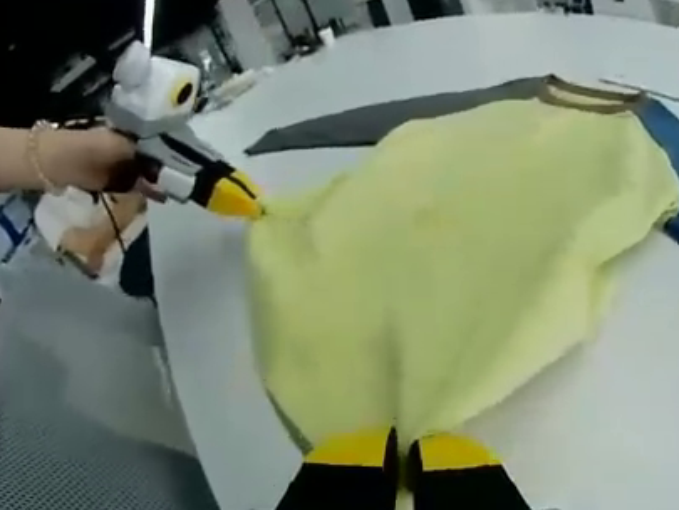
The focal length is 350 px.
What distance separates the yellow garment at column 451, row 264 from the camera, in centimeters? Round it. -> Approx. 19 cm.
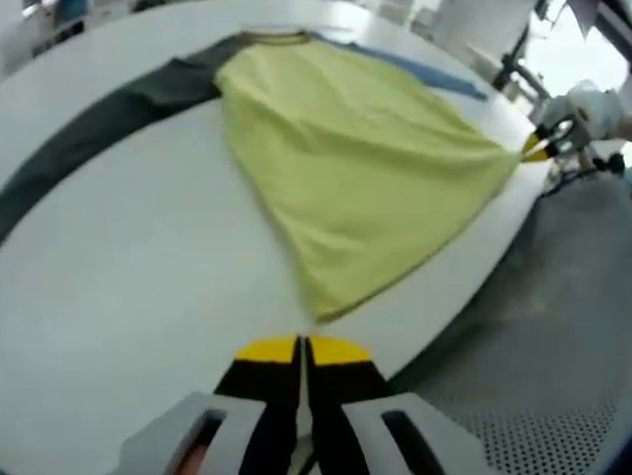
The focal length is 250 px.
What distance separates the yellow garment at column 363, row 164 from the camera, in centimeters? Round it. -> Approx. 21 cm.
